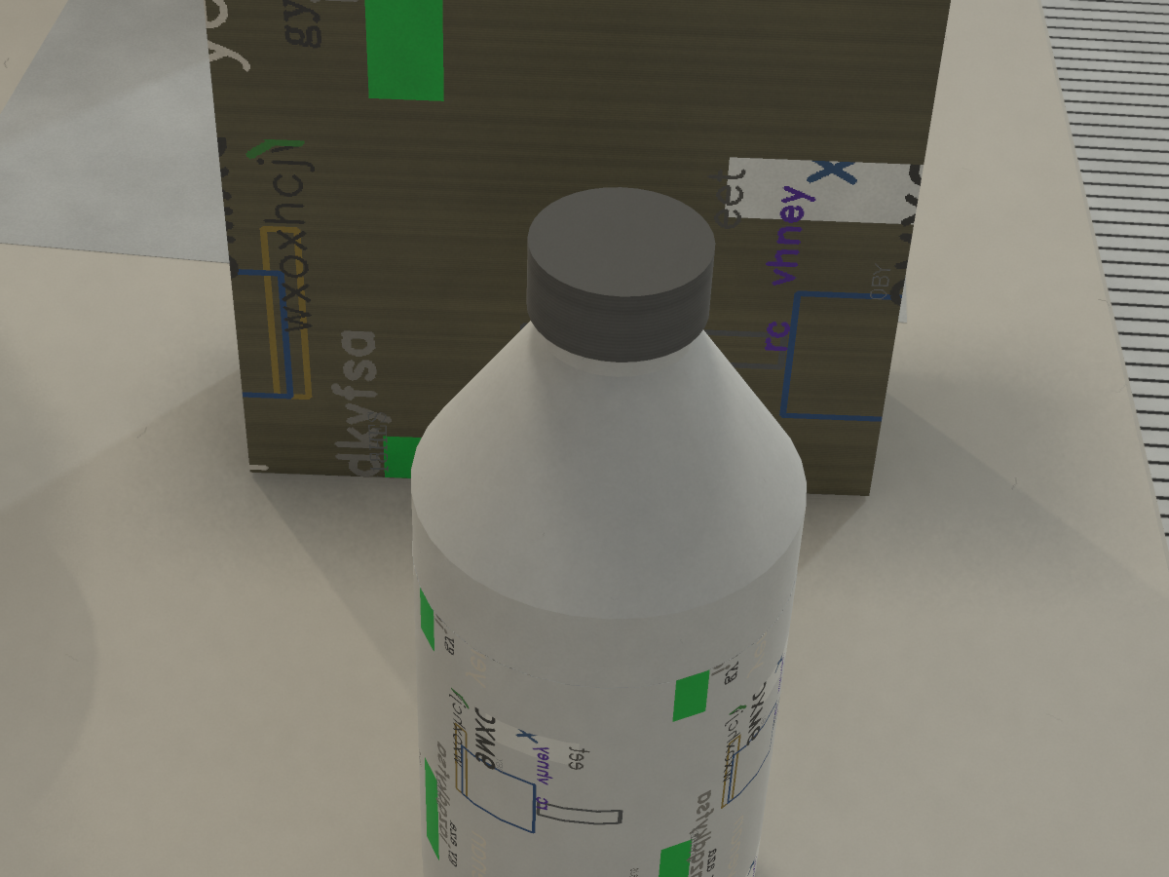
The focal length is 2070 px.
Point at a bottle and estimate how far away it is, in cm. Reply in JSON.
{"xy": [603, 571], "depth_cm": 33.7}
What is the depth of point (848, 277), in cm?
48.9
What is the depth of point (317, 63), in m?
0.454
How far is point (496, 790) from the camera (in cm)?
37.4
